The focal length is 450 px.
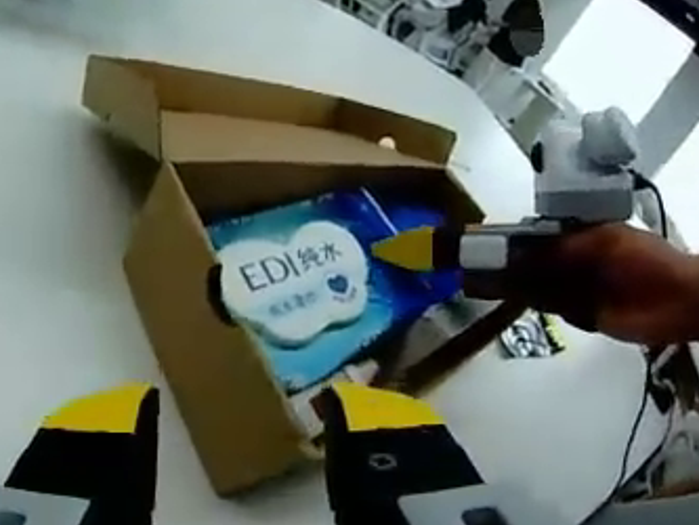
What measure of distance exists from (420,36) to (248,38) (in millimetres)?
3010

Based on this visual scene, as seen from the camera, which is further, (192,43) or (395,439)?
(192,43)

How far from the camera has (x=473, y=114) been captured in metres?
1.079

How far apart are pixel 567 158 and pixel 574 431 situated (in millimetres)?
360

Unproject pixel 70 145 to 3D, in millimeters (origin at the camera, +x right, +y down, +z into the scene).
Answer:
(-203, -82, 271)

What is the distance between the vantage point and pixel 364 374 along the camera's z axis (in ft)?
0.915

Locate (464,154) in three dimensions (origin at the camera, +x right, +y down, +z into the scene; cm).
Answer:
(22.2, -19.2, 79.9)

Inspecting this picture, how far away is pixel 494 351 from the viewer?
1.468ft

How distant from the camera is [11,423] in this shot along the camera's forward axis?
0.156 metres

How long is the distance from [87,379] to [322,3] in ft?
3.496

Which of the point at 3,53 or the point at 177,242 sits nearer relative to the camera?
the point at 177,242

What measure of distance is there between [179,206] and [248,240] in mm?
77

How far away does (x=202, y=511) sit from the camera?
0.641 ft

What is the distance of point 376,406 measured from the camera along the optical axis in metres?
0.097

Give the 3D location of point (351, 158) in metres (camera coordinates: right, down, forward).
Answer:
(0.003, -0.076, 0.324)

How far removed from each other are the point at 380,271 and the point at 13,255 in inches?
9.30

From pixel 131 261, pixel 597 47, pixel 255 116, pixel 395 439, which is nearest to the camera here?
pixel 395 439

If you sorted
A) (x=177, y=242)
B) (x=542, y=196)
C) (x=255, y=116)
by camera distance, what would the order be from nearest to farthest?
(x=177, y=242), (x=542, y=196), (x=255, y=116)

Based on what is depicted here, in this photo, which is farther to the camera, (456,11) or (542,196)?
(456,11)

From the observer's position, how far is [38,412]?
169 mm

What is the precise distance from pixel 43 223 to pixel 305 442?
204 millimetres

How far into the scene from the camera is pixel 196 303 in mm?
192

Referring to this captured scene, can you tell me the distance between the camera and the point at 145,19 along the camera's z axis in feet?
1.464
